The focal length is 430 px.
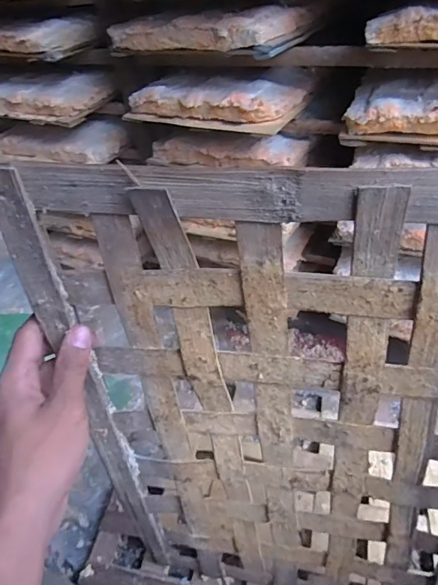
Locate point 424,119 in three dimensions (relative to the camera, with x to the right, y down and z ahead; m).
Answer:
(0.221, -0.186, 0.434)

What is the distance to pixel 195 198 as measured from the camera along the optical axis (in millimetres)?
239

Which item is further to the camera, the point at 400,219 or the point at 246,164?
the point at 246,164

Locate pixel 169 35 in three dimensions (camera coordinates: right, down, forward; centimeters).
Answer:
(-5.9, -30.3, 48.7)

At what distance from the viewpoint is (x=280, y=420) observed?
0.365m

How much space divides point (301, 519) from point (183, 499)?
12.0 centimetres

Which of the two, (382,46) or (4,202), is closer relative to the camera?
(4,202)

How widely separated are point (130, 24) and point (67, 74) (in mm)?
197

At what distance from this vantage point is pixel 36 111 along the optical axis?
0.633 metres

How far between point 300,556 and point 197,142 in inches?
20.25

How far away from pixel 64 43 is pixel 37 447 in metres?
0.538

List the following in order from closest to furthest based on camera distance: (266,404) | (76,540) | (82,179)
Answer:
(82,179)
(266,404)
(76,540)

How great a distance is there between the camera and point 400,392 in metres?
0.308

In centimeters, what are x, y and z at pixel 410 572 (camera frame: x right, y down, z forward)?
(19.9, 28.6, 47.2)

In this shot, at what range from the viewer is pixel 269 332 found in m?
0.301

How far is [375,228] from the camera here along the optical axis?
227 mm

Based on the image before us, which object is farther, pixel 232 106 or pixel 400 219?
pixel 232 106

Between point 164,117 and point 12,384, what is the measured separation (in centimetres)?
39.1

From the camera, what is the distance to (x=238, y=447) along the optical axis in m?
0.407

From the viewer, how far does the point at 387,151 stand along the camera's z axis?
50.8 centimetres

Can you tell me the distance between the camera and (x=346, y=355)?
29.6 cm

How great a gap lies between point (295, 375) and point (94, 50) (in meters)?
0.555

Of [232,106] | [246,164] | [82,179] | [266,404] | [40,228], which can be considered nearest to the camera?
[82,179]
